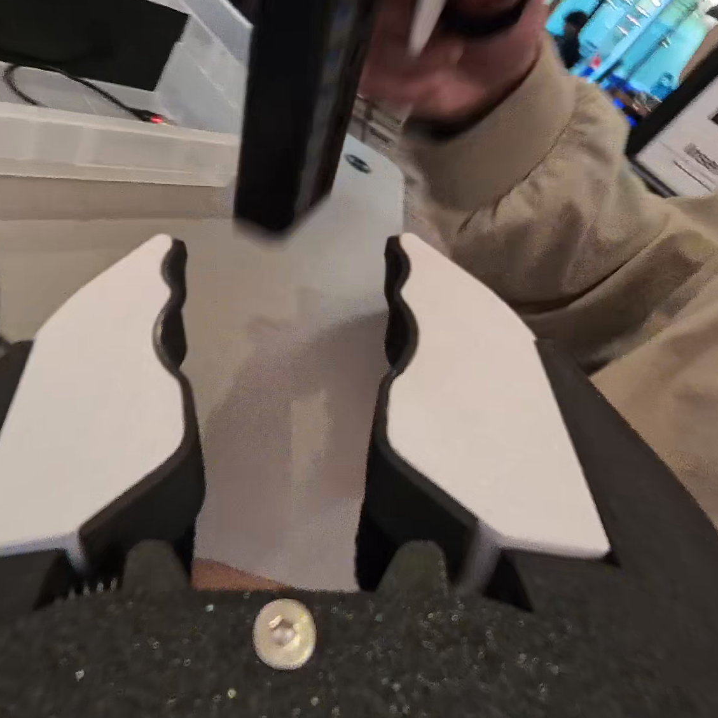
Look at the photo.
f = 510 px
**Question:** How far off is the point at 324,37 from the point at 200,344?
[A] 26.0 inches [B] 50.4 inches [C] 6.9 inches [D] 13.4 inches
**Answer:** C

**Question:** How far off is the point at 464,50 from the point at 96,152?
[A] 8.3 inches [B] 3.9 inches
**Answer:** A

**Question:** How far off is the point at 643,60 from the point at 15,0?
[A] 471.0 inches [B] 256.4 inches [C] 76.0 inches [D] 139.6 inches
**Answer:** D

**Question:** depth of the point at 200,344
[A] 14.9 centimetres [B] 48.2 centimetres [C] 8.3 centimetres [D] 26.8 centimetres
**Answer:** D

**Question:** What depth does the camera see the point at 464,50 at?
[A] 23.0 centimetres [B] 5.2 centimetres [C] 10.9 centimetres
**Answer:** A

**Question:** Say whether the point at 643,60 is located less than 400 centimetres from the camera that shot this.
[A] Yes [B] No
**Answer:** A

